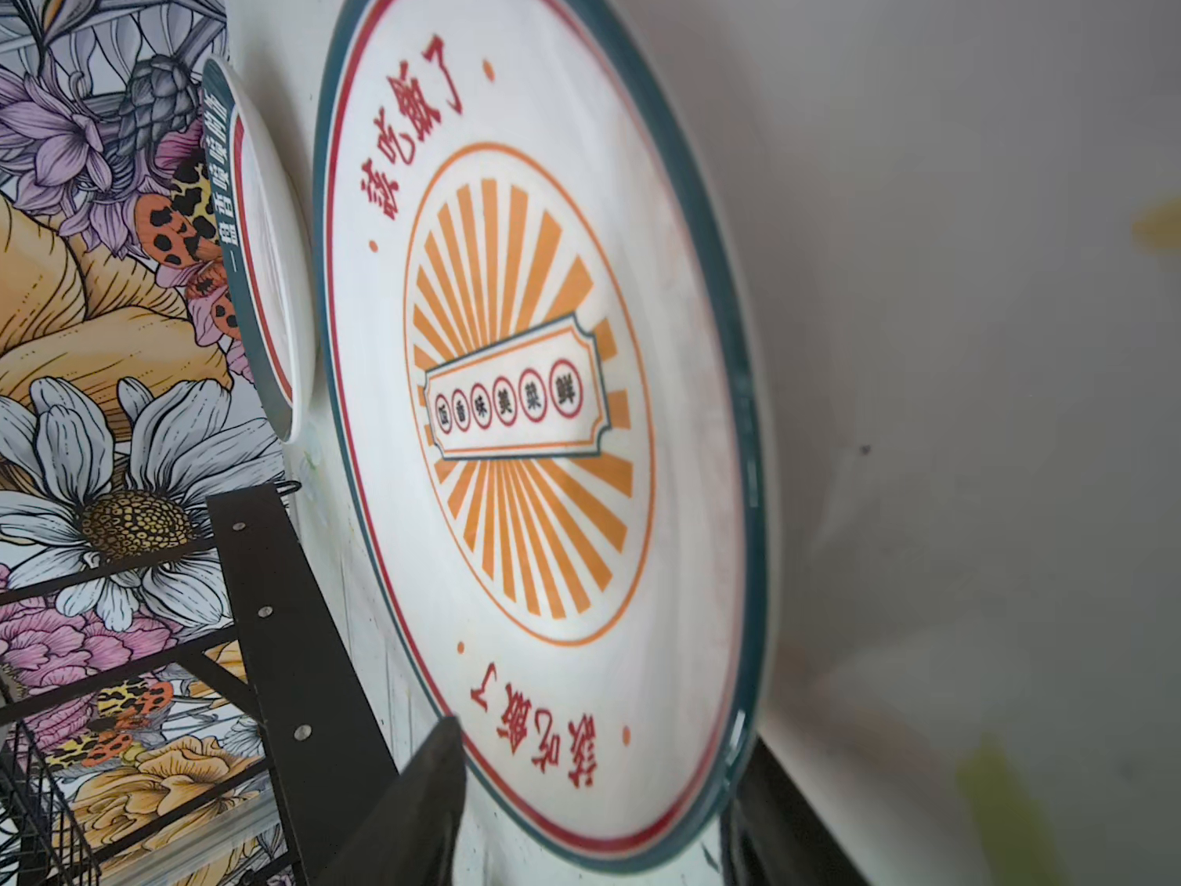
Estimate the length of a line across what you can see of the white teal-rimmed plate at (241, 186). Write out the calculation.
Real span: about 19.0 cm
Edge pixels: (250, 102), (272, 427)
Apparent span = sqrt((272 - 250)^2 + (427 - 102)^2) = 326 px
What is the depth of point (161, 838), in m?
0.822
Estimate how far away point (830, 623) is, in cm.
8.4
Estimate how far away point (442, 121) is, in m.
0.129
